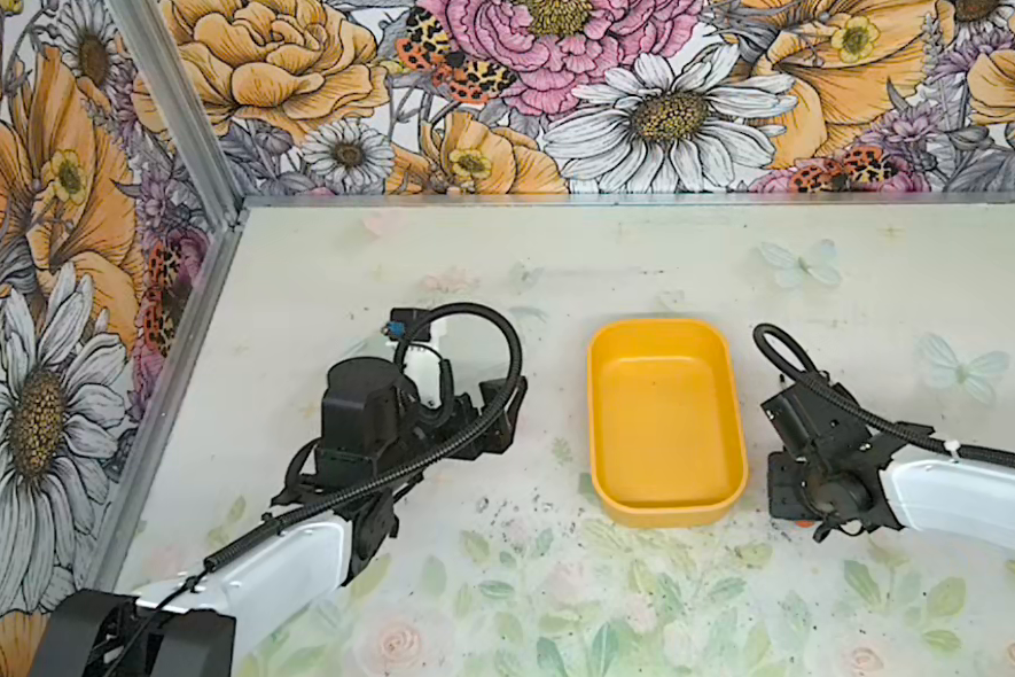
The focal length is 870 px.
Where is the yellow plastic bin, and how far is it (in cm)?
(666, 437), 99.6 cm
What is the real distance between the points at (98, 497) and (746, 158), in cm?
90.5
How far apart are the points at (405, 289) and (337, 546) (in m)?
0.55
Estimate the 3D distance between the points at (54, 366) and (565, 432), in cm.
53.9
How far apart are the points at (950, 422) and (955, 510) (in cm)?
42.9
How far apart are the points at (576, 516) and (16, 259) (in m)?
0.61
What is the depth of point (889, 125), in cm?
118.7
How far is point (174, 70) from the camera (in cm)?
108.5
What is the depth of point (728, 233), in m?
1.23
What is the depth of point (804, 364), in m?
0.86
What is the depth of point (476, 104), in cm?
116.0
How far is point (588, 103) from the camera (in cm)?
115.7
